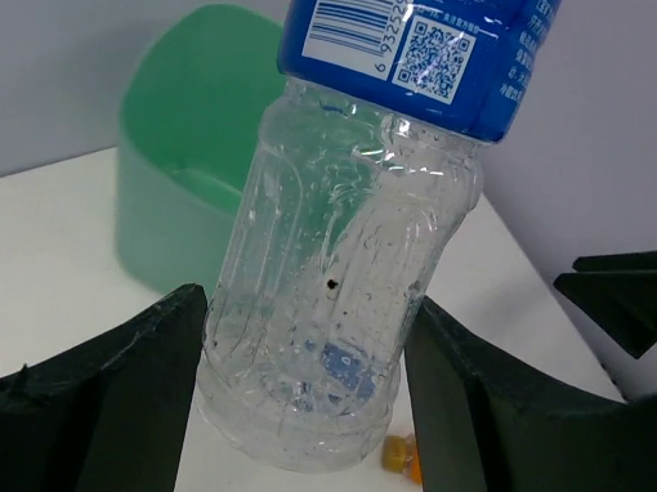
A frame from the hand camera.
For the surface at x=25, y=304 versus the surface at x=314, y=12, closer to the camera is the surface at x=314, y=12.
The picture puts the surface at x=77, y=119 at a depth of 0.541 meters.
From where the picture was taken, the surface at x=9, y=256 is about 0.529 meters away.
The distance from the camera to the surface at x=331, y=226 is 0.111 meters.
The range from the camera to the surface at x=508, y=290 is 0.812 meters.
The z-distance from the camera to the surface at x=348, y=147 is 0.108 meters.
